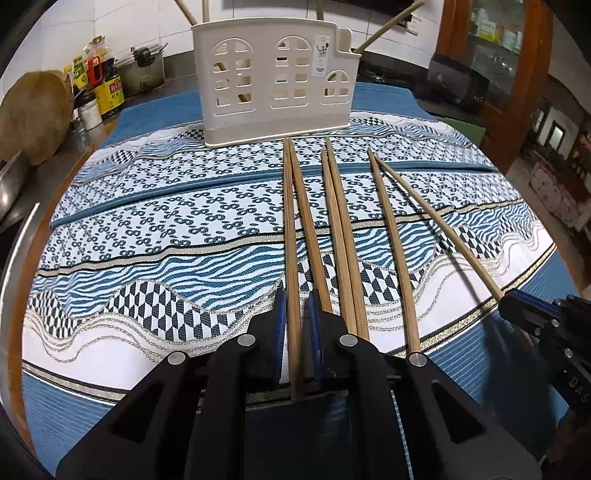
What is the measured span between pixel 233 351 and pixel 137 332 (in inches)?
3.29

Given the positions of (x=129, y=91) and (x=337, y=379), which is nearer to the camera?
(x=337, y=379)

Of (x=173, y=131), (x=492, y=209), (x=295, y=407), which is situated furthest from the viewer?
(x=173, y=131)

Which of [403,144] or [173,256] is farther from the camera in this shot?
[403,144]

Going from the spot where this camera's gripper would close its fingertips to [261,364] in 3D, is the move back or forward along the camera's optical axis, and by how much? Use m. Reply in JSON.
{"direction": "back", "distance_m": 0.061}

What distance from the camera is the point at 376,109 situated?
13.76 inches

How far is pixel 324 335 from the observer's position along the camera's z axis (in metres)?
0.083

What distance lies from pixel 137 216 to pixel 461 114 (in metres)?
1.149

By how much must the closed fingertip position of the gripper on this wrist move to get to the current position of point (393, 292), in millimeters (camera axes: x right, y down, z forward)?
(62, 0, 5)

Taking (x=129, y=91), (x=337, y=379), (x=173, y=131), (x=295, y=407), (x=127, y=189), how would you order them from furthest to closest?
(x=129, y=91), (x=173, y=131), (x=127, y=189), (x=295, y=407), (x=337, y=379)

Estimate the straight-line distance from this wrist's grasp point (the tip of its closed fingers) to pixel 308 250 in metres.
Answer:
0.034

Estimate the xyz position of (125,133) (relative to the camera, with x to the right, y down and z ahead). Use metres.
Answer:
(-0.293, -0.180, 0.273)

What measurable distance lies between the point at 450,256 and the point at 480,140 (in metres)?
1.160

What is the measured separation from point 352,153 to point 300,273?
0.156 meters

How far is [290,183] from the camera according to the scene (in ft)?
0.617

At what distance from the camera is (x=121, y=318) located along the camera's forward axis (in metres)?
0.107

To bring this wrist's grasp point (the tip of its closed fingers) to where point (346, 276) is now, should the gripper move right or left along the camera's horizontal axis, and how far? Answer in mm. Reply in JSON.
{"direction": "right", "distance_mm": 30}

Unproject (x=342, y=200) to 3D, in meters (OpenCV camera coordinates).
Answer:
(0.036, -0.030, 0.177)

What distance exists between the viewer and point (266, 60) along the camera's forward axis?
6.76 inches

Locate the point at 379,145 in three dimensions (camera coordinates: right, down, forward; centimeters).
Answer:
(10.1, -11.6, 25.4)

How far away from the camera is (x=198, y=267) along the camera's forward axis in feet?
0.451

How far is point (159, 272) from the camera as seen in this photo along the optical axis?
13.2cm

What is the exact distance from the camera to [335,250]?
0.150m

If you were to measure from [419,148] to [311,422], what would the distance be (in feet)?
1.051

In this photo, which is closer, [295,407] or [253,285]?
[295,407]

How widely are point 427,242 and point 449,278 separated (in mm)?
36

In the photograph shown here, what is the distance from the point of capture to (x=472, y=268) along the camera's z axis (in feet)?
0.490
